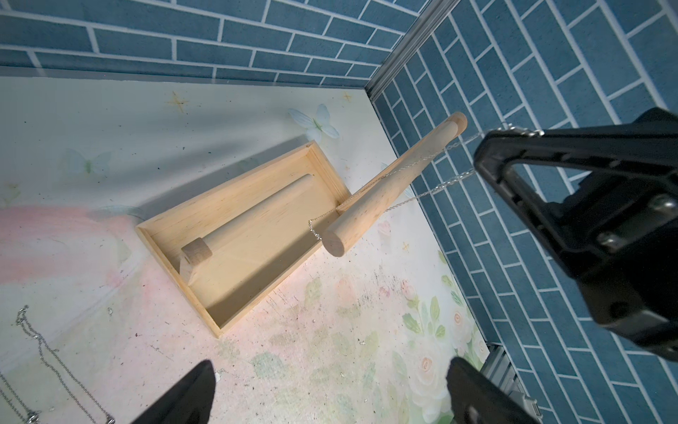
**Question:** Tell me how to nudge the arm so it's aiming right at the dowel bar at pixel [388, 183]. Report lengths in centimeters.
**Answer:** 4.2 cm to the right, then 3.5 cm up

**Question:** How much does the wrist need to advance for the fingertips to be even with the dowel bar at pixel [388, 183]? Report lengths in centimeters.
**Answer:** 10.7 cm

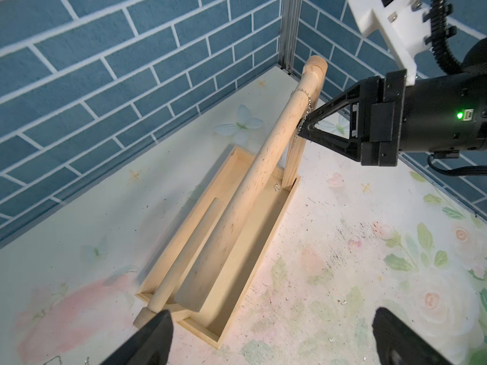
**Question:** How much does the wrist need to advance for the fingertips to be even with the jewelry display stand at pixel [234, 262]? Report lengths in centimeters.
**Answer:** 21.7 cm

